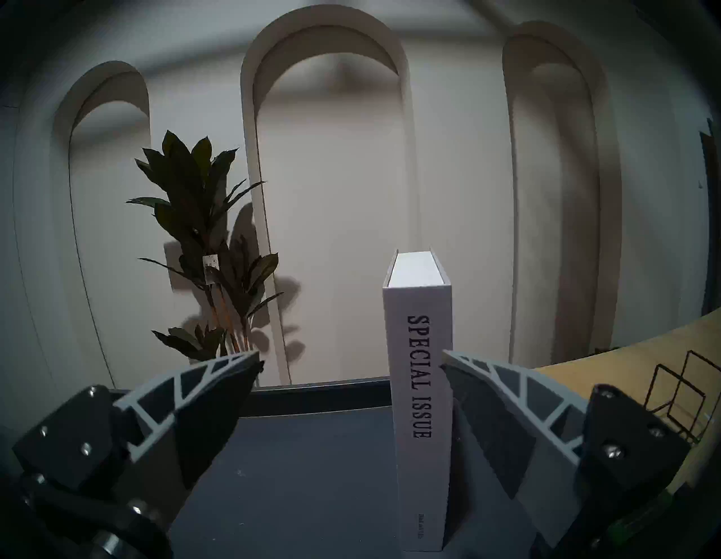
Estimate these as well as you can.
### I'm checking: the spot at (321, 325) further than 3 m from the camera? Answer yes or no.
No

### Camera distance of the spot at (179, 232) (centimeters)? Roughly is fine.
~105 cm

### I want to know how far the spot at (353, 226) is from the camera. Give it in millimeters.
~1511 mm

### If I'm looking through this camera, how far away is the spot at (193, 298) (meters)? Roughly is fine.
~1.36 m

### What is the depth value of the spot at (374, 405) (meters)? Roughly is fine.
~0.44 m

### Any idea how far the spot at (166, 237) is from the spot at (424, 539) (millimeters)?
~1554 mm

